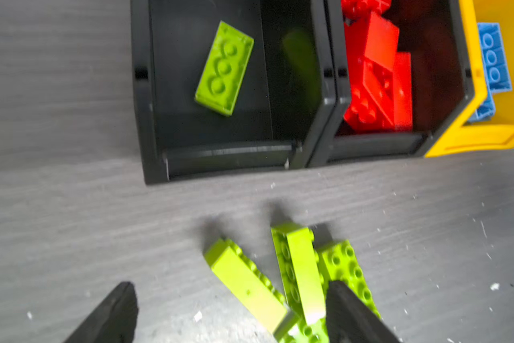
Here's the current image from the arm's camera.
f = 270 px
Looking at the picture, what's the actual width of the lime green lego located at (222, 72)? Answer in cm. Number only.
3.2
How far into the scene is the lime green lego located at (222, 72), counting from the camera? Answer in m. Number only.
0.220
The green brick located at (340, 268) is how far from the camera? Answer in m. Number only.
0.218
